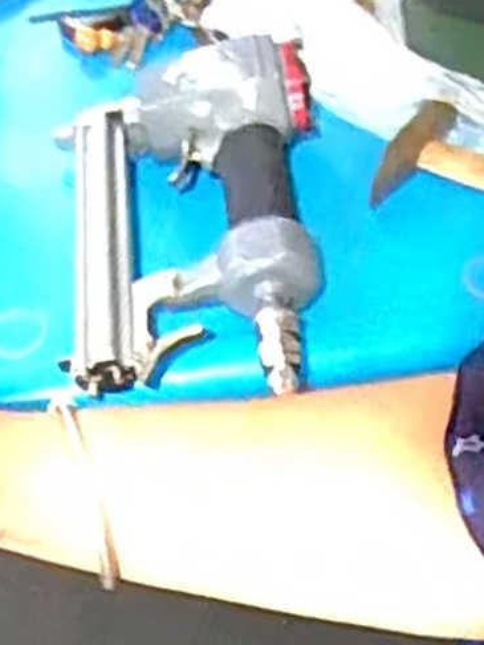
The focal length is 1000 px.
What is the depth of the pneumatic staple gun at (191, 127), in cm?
58.9
